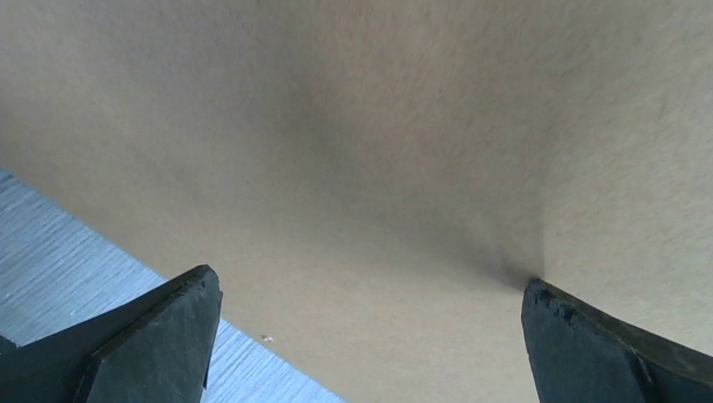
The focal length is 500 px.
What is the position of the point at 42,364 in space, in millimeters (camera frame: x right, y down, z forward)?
(-48, 25, 77)

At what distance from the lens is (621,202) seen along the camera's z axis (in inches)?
4.11

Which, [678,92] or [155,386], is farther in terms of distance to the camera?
[155,386]

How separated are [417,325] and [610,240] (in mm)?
87

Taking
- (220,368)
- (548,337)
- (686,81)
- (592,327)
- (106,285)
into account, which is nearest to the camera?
(686,81)

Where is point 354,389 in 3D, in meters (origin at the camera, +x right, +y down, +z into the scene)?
(-0.001, 0.110, 0.287)

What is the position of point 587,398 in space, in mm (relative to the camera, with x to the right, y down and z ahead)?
(48, 41, 99)

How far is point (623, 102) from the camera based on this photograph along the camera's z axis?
3.34 inches

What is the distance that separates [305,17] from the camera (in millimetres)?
89

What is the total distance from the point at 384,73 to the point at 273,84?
0.083ft

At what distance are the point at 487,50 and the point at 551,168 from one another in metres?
0.032

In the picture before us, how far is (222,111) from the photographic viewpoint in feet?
0.389

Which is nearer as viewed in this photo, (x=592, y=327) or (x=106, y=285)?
(x=592, y=327)

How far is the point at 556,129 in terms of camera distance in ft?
0.307

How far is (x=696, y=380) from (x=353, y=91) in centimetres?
7.6

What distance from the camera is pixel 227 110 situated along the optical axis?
0.117 metres

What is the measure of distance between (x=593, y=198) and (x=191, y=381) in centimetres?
10.4

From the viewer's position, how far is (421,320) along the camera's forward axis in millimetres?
180

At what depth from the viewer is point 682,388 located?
6.9 cm

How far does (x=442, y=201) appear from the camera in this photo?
12.0cm

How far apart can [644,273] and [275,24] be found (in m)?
0.106

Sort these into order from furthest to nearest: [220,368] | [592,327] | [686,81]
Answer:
[220,368] → [592,327] → [686,81]

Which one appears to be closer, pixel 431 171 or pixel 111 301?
pixel 431 171
